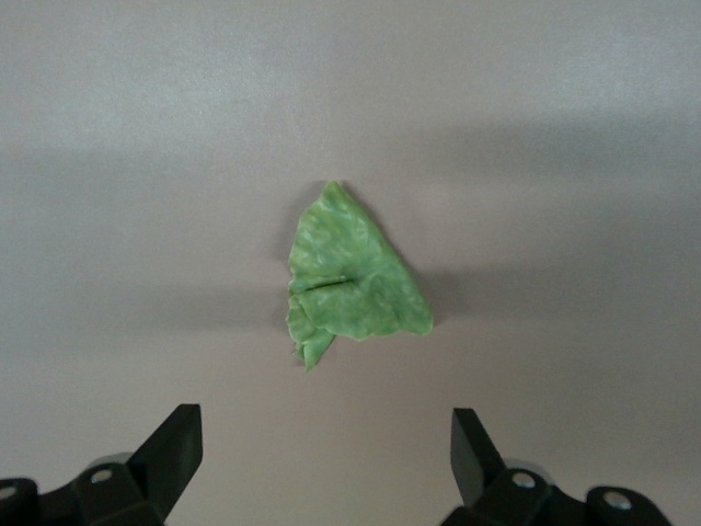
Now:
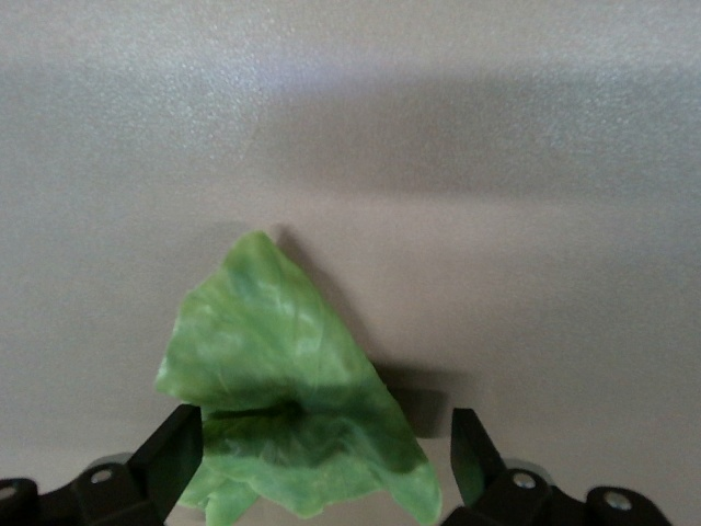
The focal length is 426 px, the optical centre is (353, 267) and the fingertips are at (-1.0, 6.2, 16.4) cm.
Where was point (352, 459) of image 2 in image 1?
[384, 303]
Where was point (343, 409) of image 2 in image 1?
[380, 270]
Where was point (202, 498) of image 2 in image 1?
[302, 339]
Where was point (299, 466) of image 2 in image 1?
[357, 306]
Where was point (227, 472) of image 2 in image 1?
[315, 323]
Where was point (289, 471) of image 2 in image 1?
[351, 310]
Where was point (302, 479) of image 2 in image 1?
[358, 315]
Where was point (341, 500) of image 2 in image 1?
[378, 334]
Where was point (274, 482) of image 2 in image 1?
[342, 319]
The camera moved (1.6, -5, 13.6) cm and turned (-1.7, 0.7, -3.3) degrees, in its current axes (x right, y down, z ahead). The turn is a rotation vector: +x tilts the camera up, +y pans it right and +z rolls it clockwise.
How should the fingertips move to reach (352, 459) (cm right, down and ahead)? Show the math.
Match in image 1: (384, 303)
Lens distortion: small
Without the rotation = (384, 303) rotated by (1.7, -0.7, 3.3) degrees = (377, 292)
Shift in y = 292 - 459 = -167 px
Pixels from centre = 292 - 267 = 25 px
Depth = (focal length * move down - pixels from centre * move ahead) / shift = (426 * (-5) - 25 * 13.6) / (-167) = (-2130 - 340) / (-167) = -2470 / (-167) = 14.8 cm
Right of the camera = (x - centre x) * depth / focal length = (352 - 353) * 14.8 / 426 = 0.0 cm
Down from the camera = (y - centre y) * depth / focal length = (459 - 267) * 14.8 / 426 = 6.7 cm
Offset = (right, down, depth) - fingertips = (0.0, 6.7, 14.8) - (-1.0, 6.2, 16.4) = (1.0, 0.5, -1.6) cm
If I closed now, would that point be between the fingertips? yes
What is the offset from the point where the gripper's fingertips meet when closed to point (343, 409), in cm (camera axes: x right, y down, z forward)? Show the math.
Match in image 1: (380, 270)
Lens distortion: small
Without the rotation = (380, 270) rotated by (1.7, -0.7, 3.3) degrees = (375, 259)
Shift in y = 259 - 409 = -150 px
Pixels from centre = 259 - 267 = -8 px
Depth = (focal length * move down - pixels from centre * move ahead) / shift = (426 * (-5) - (-8) * 13.6) / (-150) = (-2130 - (-108.8)) / (-150) = -2021.2 / (-150) = 13.5 cm
Right of the camera = (x - centre x) * depth / focal length = (343 - 353) * 13.5 / 426 = -0.3 cm
Down from the camera = (y - centre y) * depth / focal length = (409 - 267) * 13.5 / 426 = 4.5 cm
Offset = (right, down, depth) - fingertips = (-0.3, 4.5, 13.5) - (-1.0, 6.2, 16.4) = (0.7, -1.7, -2.9) cm
If I closed now, would that point be between the fingertips? no
